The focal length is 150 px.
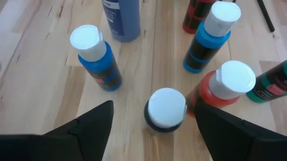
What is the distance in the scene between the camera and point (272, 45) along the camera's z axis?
0.23 m

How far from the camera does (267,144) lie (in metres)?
0.05

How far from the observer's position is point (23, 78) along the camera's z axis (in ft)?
0.70

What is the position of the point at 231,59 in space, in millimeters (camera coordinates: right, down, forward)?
(135, -34, 222)

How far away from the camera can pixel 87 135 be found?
6.6 centimetres

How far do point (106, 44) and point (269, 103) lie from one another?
0.22 metres

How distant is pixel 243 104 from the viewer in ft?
0.64

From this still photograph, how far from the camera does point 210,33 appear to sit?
0.14 metres

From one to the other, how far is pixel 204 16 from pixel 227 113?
17.2cm

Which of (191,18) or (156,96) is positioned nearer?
(156,96)

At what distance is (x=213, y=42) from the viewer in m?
0.15

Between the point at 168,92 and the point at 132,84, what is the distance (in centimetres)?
11.0

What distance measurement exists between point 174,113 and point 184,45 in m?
0.16

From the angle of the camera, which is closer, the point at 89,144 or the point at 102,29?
the point at 89,144

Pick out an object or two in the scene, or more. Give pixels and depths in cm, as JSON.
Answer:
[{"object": "white cap", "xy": [166, 109], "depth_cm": 10.1}, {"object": "tall blue bottle", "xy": [121, 18], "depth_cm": 19.1}, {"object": "red bottle", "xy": [222, 87], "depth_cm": 11.0}, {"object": "light-blue bottle", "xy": [210, 36], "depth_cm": 14.7}]

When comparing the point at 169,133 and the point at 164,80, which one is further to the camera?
the point at 164,80

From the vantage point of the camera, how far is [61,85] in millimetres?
210

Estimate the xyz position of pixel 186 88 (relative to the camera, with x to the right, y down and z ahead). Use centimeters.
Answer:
(5.9, 1.0, 20.6)
